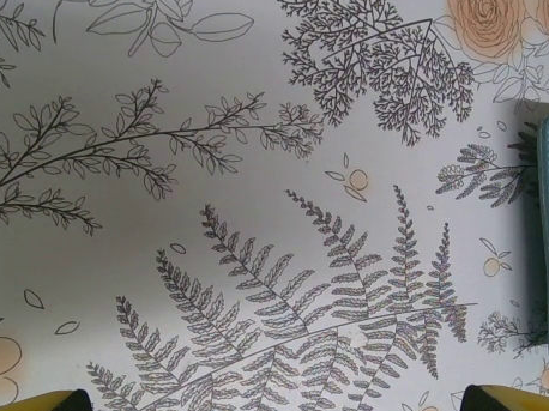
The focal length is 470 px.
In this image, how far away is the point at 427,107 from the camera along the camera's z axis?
0.179m

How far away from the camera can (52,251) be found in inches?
5.10

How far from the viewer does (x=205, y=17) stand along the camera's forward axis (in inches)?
5.78

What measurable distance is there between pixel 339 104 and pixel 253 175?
41 millimetres

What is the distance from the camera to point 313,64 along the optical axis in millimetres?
161

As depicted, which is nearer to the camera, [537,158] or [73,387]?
[73,387]

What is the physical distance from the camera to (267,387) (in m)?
0.154

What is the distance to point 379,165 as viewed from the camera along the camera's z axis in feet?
0.561

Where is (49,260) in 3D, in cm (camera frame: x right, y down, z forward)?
(-6.3, 1.6, 12.9)

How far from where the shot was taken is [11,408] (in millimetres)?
79

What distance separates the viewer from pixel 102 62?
13.5 cm

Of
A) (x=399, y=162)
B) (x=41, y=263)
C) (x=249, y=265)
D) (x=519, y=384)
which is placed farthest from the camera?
(x=519, y=384)

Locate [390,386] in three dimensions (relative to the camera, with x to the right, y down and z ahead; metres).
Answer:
(0.044, 0.069, 0.173)

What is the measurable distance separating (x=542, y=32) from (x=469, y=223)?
0.290 ft

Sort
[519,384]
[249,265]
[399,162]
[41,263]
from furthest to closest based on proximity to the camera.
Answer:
[519,384] > [399,162] > [249,265] > [41,263]

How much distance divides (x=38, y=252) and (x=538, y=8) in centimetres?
21.3

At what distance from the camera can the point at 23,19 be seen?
128mm

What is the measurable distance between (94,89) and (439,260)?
136mm

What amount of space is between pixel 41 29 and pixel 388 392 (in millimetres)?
166

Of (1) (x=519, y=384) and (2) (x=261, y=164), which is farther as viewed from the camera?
(1) (x=519, y=384)

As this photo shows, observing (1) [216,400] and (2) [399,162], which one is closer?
(1) [216,400]

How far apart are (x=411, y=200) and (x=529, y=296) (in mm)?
76

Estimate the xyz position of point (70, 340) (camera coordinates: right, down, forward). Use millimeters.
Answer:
(-59, 39, 131)
